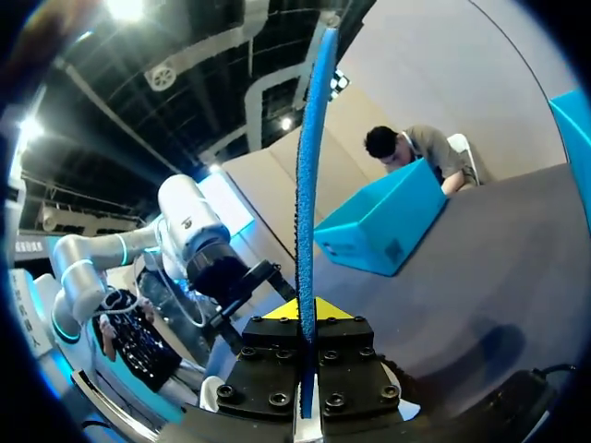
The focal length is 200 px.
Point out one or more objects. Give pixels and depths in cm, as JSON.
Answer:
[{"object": "insole", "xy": [309, 185], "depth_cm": 7.1}]

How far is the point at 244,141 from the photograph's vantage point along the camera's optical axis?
4907 millimetres

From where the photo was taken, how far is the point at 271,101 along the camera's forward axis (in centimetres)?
441.1

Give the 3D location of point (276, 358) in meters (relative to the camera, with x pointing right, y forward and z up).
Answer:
(-0.013, 0.063, -0.051)

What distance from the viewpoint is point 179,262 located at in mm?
290

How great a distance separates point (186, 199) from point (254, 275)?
186mm

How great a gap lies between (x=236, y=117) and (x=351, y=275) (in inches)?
206.97

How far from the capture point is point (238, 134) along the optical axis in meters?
4.739

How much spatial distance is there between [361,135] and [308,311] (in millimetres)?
2484

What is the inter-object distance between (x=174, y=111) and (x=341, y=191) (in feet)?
13.332

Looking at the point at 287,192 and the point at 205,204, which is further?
the point at 287,192

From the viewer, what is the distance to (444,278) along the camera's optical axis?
0.259 meters

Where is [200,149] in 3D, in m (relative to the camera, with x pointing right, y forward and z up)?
(-2.965, 4.449, 2.144)

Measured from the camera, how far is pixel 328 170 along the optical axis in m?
2.404

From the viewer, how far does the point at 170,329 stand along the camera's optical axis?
5.747 feet

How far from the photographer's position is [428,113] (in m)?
1.123

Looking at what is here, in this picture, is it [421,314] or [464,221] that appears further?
[464,221]
